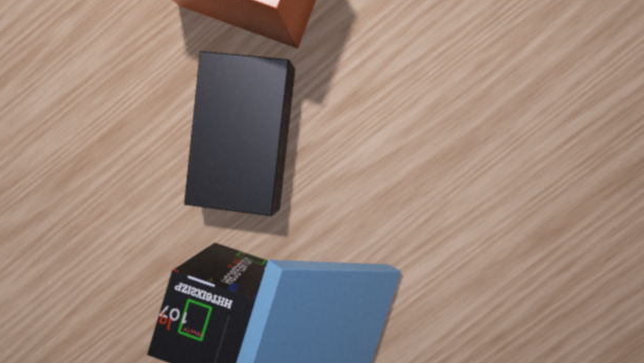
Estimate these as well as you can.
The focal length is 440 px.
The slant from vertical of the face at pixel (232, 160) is 90°.
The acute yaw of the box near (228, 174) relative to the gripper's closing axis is 85°.
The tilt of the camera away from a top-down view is 5°.
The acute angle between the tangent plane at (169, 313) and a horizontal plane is 0°.
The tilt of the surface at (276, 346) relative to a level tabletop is 48°.
